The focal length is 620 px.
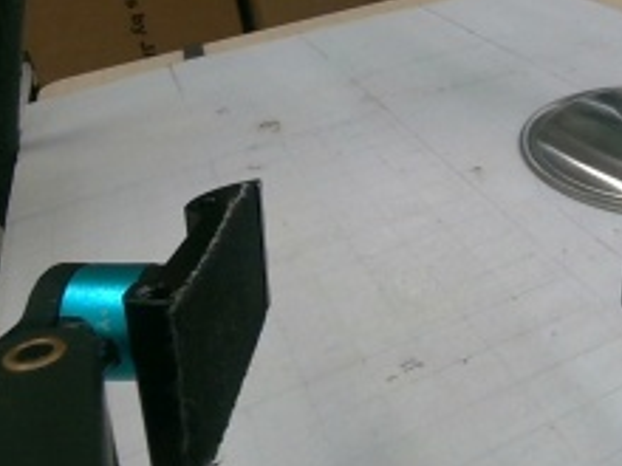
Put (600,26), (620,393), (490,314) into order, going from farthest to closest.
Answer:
(600,26), (490,314), (620,393)

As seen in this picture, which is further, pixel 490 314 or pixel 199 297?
pixel 490 314

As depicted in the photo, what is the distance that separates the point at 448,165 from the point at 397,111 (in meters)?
0.083

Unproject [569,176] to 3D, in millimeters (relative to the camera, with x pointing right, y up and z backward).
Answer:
(138, 30, -314)

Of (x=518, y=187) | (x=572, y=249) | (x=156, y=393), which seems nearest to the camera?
(x=156, y=393)

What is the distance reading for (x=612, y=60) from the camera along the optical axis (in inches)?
16.95

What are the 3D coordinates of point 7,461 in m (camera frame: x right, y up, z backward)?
(-0.024, -0.019, -0.054)

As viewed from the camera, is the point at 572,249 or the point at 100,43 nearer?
the point at 572,249

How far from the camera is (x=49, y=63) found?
65.35 inches

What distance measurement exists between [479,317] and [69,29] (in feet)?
5.402

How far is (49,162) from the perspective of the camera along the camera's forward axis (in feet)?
1.457

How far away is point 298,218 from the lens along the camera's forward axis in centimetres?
33.2

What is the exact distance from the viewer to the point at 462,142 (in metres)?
0.370

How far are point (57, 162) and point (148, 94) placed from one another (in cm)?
10.5

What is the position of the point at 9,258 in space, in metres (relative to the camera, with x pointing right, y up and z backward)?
(-0.160, -0.013, -0.352)

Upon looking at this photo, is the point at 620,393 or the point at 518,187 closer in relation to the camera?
the point at 620,393

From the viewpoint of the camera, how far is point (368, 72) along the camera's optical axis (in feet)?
1.589

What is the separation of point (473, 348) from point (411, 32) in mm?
381

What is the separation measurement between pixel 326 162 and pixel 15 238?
0.181 meters

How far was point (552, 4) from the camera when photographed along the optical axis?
0.552 metres

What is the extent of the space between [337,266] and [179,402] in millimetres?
223

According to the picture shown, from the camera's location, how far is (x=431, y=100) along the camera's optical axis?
0.426 metres

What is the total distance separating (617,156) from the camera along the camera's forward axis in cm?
31.4
